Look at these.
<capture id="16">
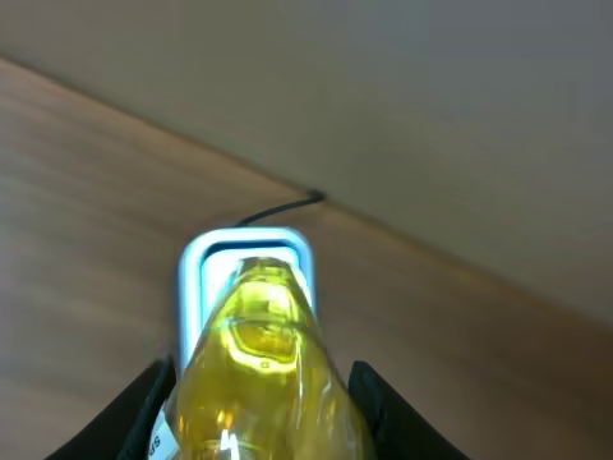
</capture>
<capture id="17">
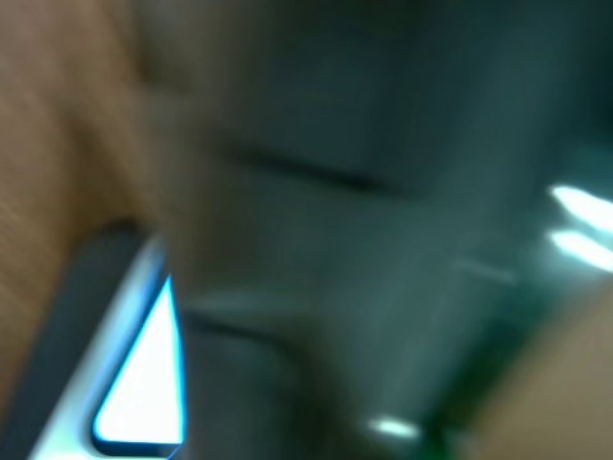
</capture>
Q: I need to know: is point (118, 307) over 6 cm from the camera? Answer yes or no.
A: yes
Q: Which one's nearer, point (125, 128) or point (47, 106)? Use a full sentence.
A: In this photo, of point (125, 128) and point (47, 106), the one closer to the camera is point (47, 106).
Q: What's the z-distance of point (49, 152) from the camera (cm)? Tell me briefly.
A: The range from the camera to point (49, 152) is 18.7 cm.
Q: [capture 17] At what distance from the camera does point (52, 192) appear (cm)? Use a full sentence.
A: The distance between the camera and point (52, 192) comes out to 18.8 cm.
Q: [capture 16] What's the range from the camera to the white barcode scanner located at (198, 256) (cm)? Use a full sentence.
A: The white barcode scanner located at (198, 256) lies at roughly 24.5 cm from the camera.
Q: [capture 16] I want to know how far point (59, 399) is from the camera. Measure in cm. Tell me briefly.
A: Looking through the camera, point (59, 399) is about 25.4 cm away.
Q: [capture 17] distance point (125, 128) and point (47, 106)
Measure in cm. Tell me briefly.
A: The estimated distance from point (47, 106) to point (125, 128) is 4.3 cm.
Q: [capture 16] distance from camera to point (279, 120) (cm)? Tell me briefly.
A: Point (279, 120) sits 33.7 cm from the camera.
